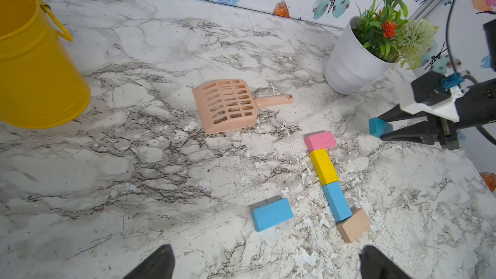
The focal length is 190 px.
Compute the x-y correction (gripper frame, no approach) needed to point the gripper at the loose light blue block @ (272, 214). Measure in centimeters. Go 0.9 centimeters right and 12.2 centimeters down.
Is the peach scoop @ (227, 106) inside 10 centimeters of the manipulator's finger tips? Nope.
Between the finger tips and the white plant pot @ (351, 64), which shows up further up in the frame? The white plant pot @ (351, 64) is further up in the frame.
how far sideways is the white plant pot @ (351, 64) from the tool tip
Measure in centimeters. It's 18.1 centimeters right.
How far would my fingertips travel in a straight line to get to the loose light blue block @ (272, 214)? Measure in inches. approx 7.4 inches
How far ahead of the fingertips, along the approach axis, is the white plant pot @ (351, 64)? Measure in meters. Approximately 0.370 meters.
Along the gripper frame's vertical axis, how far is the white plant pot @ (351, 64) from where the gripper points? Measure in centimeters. Move the gripper 4.5 centimeters up.
